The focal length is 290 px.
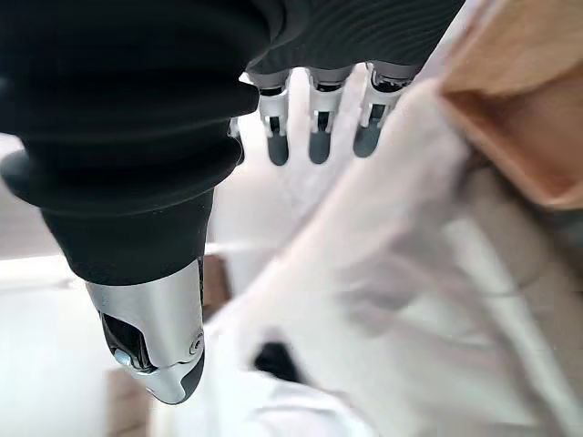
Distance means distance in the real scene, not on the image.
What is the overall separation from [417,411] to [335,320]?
14.7 centimetres

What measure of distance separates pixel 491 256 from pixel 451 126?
0.718 ft

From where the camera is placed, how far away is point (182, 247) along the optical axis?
62 mm

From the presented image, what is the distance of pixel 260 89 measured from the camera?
13.5 centimetres

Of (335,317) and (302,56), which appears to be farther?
(335,317)

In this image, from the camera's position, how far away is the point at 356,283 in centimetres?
42.3

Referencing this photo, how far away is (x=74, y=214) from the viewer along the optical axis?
1.87 inches

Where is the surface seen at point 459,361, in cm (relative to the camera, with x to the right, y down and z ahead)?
(22.4, 16.3, 36.1)

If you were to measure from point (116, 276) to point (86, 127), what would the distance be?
0.03 metres

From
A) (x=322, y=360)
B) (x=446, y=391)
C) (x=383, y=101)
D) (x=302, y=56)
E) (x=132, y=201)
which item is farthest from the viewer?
(x=322, y=360)

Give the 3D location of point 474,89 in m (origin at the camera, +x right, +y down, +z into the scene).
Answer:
(0.330, -0.242, 0.493)

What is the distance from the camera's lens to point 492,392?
343mm

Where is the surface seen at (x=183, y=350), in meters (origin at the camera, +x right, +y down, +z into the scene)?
(-0.025, 0.031, 0.075)

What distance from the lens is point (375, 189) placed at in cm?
46.5

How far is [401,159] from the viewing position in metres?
0.47

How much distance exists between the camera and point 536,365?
37.1cm

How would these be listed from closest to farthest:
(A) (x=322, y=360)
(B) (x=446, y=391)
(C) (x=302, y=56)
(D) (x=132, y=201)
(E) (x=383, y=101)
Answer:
(D) (x=132, y=201) < (C) (x=302, y=56) < (E) (x=383, y=101) < (B) (x=446, y=391) < (A) (x=322, y=360)

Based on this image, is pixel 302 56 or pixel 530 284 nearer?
pixel 302 56

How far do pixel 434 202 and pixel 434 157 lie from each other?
3.13 inches

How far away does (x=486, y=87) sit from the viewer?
49.1 centimetres

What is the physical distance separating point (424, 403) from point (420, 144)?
379 mm

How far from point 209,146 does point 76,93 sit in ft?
0.08

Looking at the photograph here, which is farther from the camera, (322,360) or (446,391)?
(322,360)
